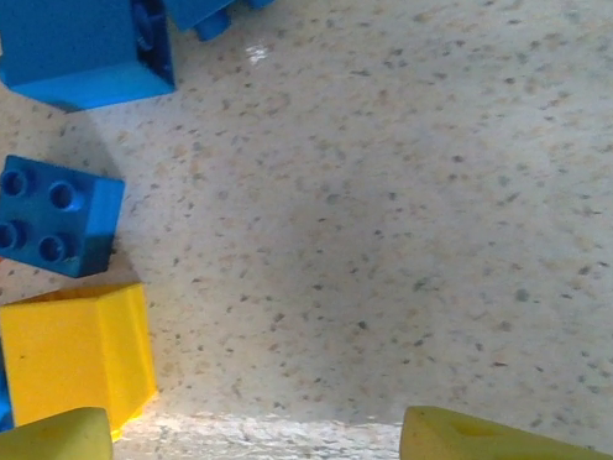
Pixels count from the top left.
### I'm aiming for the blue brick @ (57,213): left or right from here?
Left.

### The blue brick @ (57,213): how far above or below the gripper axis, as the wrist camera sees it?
Up by 0.019 m.

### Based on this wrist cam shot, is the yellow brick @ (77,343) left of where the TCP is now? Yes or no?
Yes.

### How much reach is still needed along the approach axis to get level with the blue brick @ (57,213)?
Around 0.065 m.

